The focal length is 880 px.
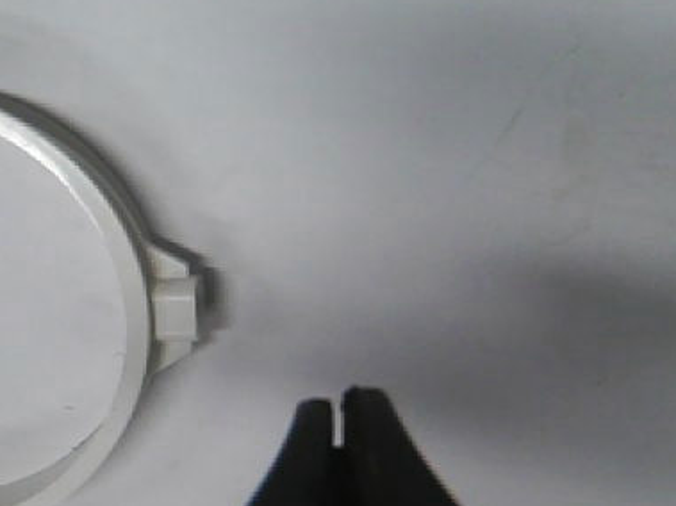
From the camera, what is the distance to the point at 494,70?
23.2 cm

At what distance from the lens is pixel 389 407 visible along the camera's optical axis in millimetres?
108

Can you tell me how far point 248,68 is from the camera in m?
0.231

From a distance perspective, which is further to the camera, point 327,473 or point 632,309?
point 632,309

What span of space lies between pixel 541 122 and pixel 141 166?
108 millimetres

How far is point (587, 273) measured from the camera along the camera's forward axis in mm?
243

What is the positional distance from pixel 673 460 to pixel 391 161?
118mm

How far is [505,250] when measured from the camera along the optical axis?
0.242 m

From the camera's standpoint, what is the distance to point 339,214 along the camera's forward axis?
0.784 ft

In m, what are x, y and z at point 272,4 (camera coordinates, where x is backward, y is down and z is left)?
(-0.228, -0.065, 0.017)

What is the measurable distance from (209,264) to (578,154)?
0.105m

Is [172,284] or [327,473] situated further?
[172,284]

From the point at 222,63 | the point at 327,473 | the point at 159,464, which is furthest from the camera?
the point at 159,464

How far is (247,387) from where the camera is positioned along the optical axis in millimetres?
248

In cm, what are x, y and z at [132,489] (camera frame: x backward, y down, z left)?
(-25.4, 6.7, 5.9)

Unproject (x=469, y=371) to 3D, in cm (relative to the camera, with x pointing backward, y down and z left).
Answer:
(-24.8, 3.3, -3.7)

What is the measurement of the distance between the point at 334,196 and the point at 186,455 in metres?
0.085

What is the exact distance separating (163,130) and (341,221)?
54 millimetres

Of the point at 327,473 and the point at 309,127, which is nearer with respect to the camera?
the point at 327,473

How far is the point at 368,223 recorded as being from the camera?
240 mm

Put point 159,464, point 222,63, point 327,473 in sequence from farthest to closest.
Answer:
point 159,464 > point 222,63 > point 327,473

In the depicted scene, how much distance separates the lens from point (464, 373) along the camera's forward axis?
24.8cm
